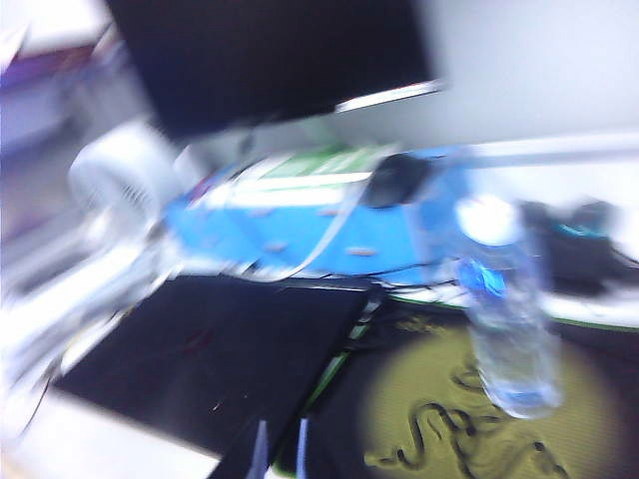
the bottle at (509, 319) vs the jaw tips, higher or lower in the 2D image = Higher
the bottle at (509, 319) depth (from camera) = 13 inches
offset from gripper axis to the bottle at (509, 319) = Right: 5 inches, down: 6 inches
